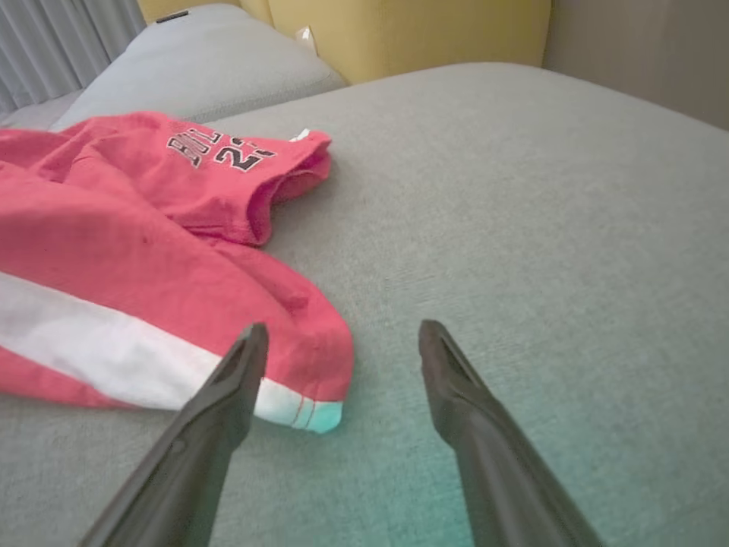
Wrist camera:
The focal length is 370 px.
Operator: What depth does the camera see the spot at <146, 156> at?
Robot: It's roughly 22.5 cm from the lens.
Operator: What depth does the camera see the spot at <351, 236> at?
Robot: It's roughly 20.2 cm from the lens.
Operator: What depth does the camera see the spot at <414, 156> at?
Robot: It's roughly 25.9 cm from the lens.
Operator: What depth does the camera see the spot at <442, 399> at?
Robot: It's roughly 8.4 cm from the lens.
